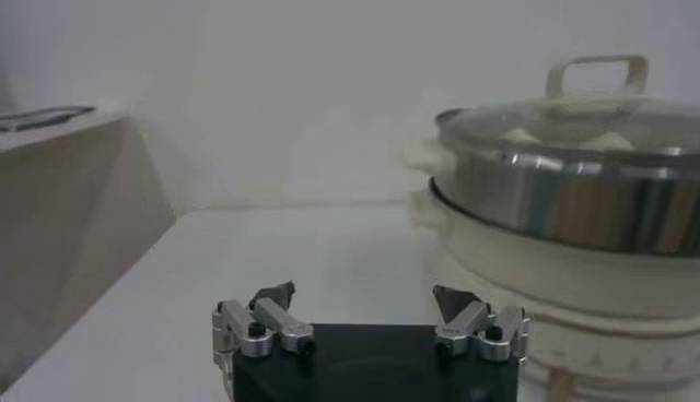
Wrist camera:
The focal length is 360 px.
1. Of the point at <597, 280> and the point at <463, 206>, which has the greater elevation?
the point at <463, 206>
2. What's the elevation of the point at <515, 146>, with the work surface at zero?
8.8 inches
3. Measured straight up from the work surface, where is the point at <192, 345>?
0.0 inches
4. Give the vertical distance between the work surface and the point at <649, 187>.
8.1 inches
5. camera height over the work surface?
11.8 inches
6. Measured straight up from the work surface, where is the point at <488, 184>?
7.4 inches
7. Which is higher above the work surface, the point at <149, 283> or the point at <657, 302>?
the point at <657, 302>
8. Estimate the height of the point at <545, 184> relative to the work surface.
7.9 inches
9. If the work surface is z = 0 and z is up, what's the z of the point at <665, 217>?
7.4 inches
